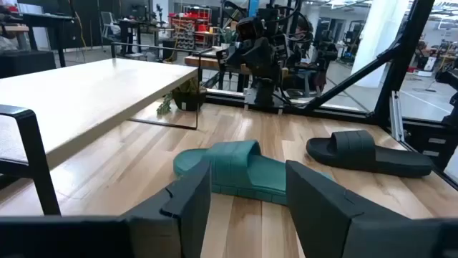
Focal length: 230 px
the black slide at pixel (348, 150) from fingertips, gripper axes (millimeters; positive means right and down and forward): [223, 138, 321]
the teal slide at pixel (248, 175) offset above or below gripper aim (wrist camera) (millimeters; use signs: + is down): 127
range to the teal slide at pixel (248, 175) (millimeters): 351
